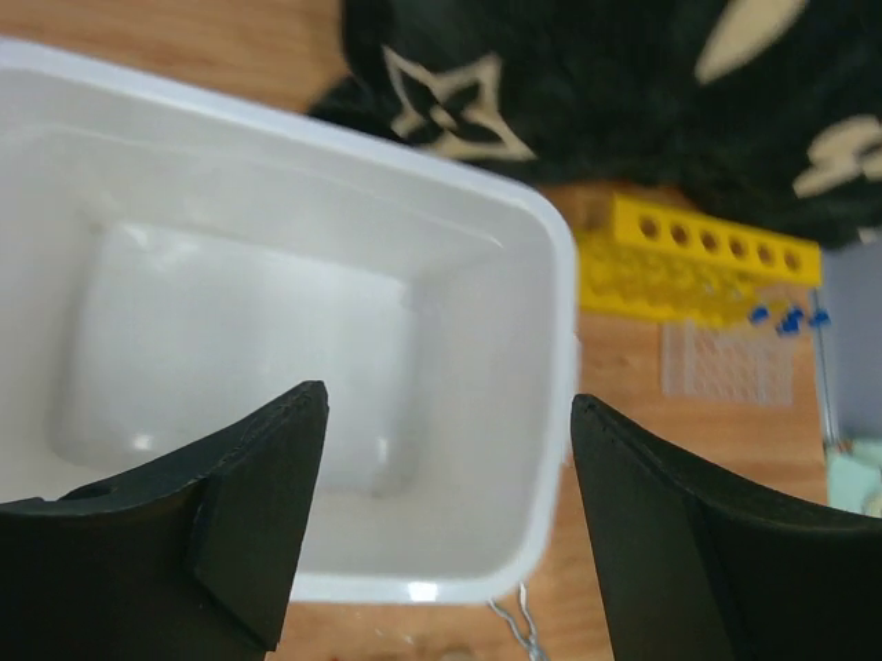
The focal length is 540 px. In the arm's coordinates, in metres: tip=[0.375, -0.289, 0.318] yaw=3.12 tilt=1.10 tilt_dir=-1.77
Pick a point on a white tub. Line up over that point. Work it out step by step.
White tub: at (212, 251)
Going straight down, the gripper lands at: (326, 425)
Offset right in the image ≈ -0.098 m
Offset up in the image ≈ 0.131 m
Image right, in the arm's axes = (cos(yaw), sin(yaw)) = (cos(3.12), sin(3.12)) = (-1.000, 0.022)
Image up, in the arm's axes = (-sin(yaw), cos(yaw)) = (-0.022, -1.000)
Move = offset right * image right + offset up * image up = -0.098 * (-1.000, 0.022) + 0.131 * (-0.022, -1.000) = (0.095, -0.133) m
Goal = tip + move = (0.375, -0.289) + (0.095, -0.133) = (0.470, -0.422) m
Length of the move = sqrt(0.095^2 + (-0.133)^2) = 0.163 m
Lined up before moving (within 0.02 m)? 0.163 >= 0.02, so no
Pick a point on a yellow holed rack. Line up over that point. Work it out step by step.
Yellow holed rack: at (663, 262)
Going straight down, the gripper lands at: (326, 425)
Offset right in the image ≈ 0.266 m
Offset up in the image ≈ 0.145 m
Image right, in the arm's axes = (cos(yaw), sin(yaw)) = (cos(3.12), sin(3.12)) = (-1.000, 0.022)
Image up, in the arm's axes = (-sin(yaw), cos(yaw)) = (-0.022, -1.000)
Move = offset right * image right + offset up * image up = 0.266 * (-1.000, 0.022) + 0.145 * (-0.022, -1.000) = (-0.269, -0.139) m
Goal = tip + move = (0.375, -0.289) + (-0.269, -0.139) = (0.106, -0.428) m
Length of the move = sqrt((-0.269)^2 + (-0.139)^2) = 0.303 m
Lined up before moving (within 0.02 m)? 0.303 >= 0.02, so no
